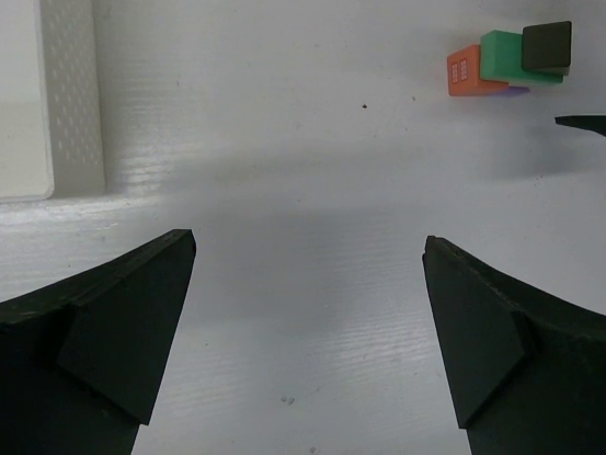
Would the green block at (502,48) remain out ahead of the end effector after it moves 250 millimetres forward? Write 1 for yes and 0 for no. Answer: 0
Along the direction of approach, how far does the orange block at (466,82) lie ahead of the tips? [mm] Answer: Projected onto the approach axis, the distance from the fingertips to the orange block at (466,82) comes to 168 millimetres.
Left of the end effector or right of it, where's the green block at (502,48)? Answer: To center on the green block at (502,48), the arm must translate right.
For alignment with the orange block at (466,82), is a left correction of the hand required? Write 1 for yes and 0 for no. Answer: 0
